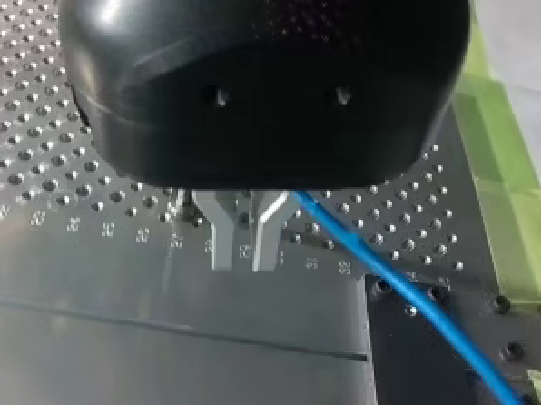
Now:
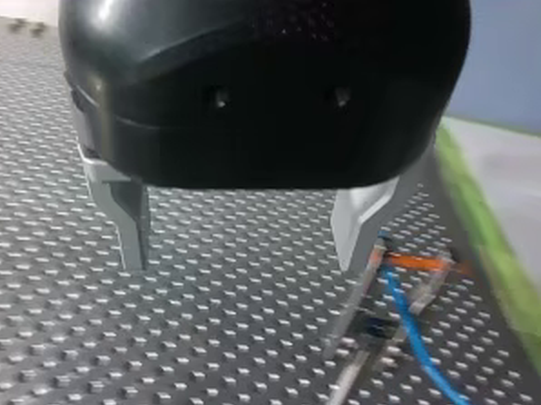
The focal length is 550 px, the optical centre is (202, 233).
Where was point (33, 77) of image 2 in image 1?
out of view
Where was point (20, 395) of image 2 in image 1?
out of view
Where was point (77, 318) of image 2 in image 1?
out of view
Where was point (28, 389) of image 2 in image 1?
out of view
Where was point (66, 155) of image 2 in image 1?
out of view
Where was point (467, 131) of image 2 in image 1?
out of view
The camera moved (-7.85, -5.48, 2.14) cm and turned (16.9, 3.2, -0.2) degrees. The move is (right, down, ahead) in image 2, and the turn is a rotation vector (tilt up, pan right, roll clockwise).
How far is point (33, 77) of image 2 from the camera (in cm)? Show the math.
Match in image 1: out of view, so can't triangulate
Depth by eye ~ 64.9 cm
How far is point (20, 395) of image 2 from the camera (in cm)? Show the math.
Match in image 1: out of view, so can't triangulate
Depth by eye ~ 31.5 cm
